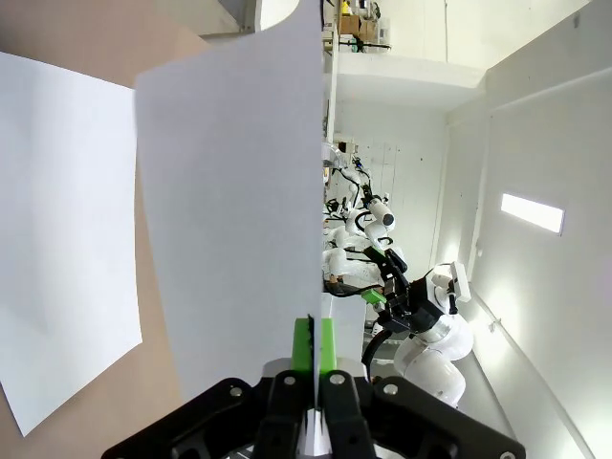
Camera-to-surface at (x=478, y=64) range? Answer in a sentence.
Relative to the camera, the surface at (x=478, y=64) sits at a depth of 3.62 metres.
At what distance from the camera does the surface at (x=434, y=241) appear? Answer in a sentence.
Seen from the camera, the surface at (x=434, y=241) lies at a depth of 4.91 metres.
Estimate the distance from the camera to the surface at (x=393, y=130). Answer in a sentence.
The camera is separated from the surface at (x=393, y=130) by 4.70 metres.
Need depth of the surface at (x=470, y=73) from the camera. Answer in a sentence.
The estimated depth of the surface at (x=470, y=73) from the camera is 3.70 metres.
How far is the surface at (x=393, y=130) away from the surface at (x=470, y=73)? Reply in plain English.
Straight-line distance, the surface at (x=393, y=130) to the surface at (x=470, y=73): 1.42 metres.
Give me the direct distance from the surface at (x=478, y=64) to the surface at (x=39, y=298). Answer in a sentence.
As the crow flies, the surface at (x=478, y=64) to the surface at (x=39, y=298) is 4.69 metres.
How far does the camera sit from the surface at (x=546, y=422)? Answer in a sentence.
In this image, the depth of the surface at (x=546, y=422) is roughly 1.74 metres.
